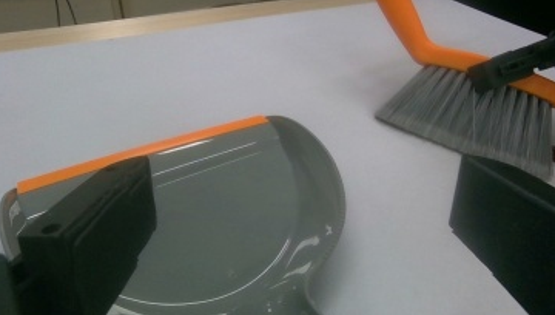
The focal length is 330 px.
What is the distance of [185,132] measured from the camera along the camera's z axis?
0.837 feet

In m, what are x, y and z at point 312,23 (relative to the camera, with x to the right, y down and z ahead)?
(0.047, -0.183, 0.454)

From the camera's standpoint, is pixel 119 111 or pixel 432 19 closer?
pixel 119 111

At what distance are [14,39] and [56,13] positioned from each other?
1006 millimetres

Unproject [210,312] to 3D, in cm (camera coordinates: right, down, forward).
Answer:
(-3.2, 7.5, 16.2)

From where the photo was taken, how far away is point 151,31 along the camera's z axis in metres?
0.41

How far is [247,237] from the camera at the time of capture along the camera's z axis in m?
0.20

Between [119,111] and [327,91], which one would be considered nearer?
[119,111]

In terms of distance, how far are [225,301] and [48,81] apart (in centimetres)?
25.0

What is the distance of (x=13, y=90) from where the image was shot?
0.27 m

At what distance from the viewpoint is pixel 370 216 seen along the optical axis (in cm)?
22.0

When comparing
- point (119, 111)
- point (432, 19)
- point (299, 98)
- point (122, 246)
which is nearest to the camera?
point (122, 246)

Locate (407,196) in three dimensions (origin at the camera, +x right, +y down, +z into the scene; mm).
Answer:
(91, 28, 237)

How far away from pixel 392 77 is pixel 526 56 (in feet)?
0.43

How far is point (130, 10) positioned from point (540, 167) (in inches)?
58.91

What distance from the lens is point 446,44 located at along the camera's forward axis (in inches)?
18.07

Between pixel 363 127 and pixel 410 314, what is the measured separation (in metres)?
0.16

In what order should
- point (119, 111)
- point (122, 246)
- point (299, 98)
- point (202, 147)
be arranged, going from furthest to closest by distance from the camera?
point (299, 98) → point (119, 111) → point (202, 147) → point (122, 246)

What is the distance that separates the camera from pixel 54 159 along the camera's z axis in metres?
0.22

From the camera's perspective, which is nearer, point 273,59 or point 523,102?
point 523,102

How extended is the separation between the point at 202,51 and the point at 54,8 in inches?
44.72

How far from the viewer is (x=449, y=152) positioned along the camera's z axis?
0.28 meters

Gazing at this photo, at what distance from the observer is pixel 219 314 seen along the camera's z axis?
161 mm
